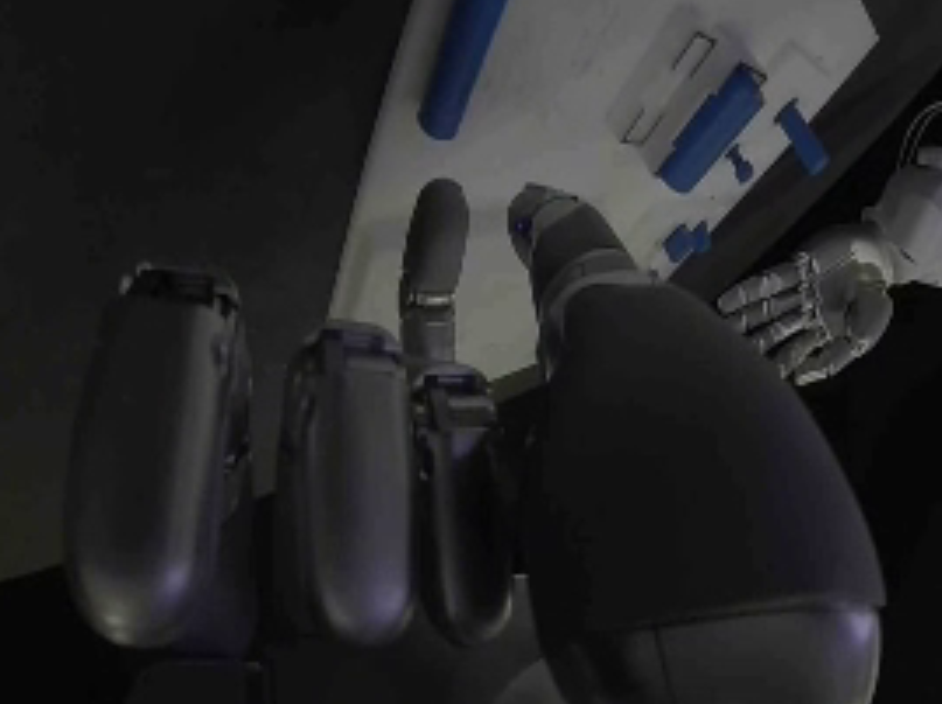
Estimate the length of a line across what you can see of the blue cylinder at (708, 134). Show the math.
True span ≈ 6.2 cm
Edge pixels: (669, 186), (755, 75)
Span in pixels = √((755 - 669)² + (186 - 75)²) = 140 px
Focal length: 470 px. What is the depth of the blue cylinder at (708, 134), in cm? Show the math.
Depth = focal length · true span / span in pixels = 470 · 6.2 / 140 = 20.8 cm
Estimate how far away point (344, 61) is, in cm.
12.7
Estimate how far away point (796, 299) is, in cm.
41.2
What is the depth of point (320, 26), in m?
0.115
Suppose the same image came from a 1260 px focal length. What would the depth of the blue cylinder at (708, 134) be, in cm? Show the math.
Depth = focal length · true span / span in pixels = 1260 · 6.2 / 140 = 55.8 cm
